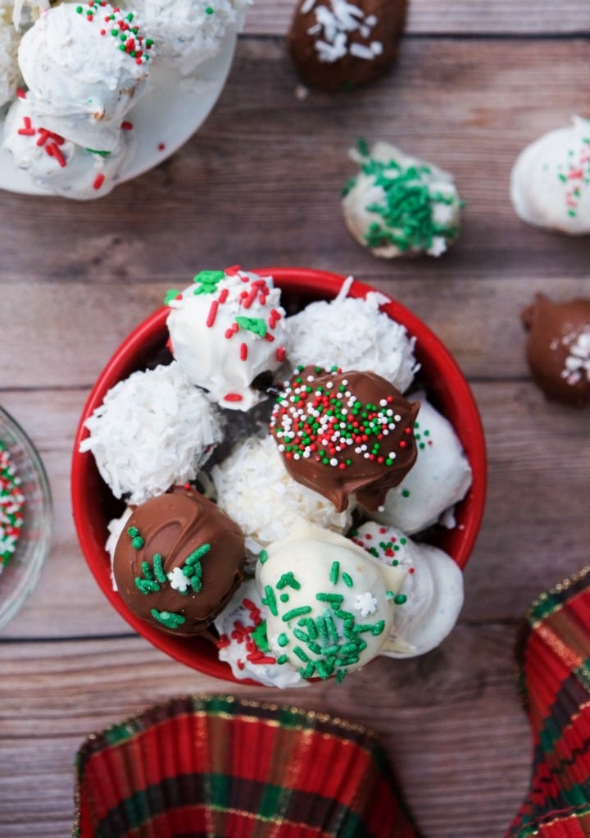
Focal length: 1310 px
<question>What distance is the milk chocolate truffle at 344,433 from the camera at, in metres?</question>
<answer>Roughly 0.337 m from the viewpoint.</answer>
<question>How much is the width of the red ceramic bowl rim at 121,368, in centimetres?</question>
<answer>Best guess: 12.1 cm.</answer>
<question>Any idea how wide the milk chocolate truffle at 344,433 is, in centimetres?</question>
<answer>Around 3.9 cm across.</answer>
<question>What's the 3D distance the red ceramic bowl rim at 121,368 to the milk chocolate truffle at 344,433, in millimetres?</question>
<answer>Around 77 mm.</answer>
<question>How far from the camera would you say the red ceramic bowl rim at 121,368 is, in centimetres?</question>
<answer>It's 37.8 cm away.</answer>
